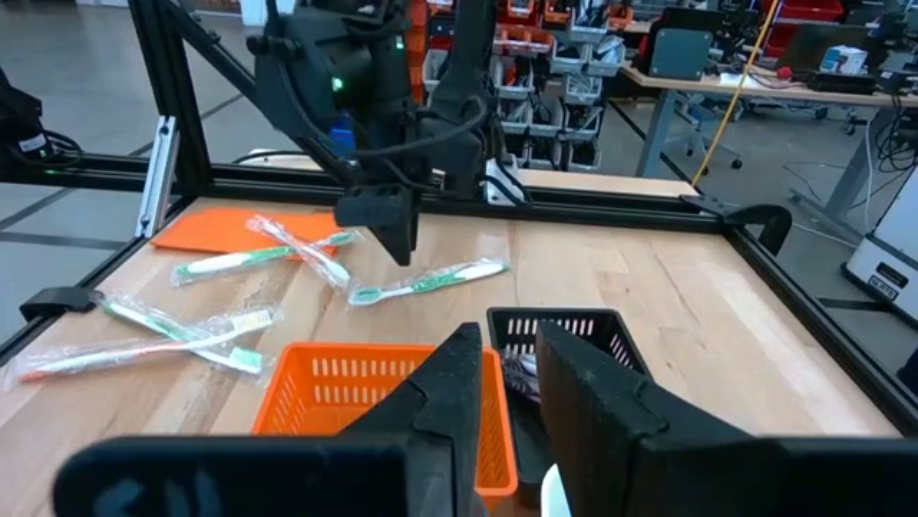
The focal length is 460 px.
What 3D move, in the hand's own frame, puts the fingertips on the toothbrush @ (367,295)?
0.105 metres left, 0.141 metres down, 0.330 metres forward.
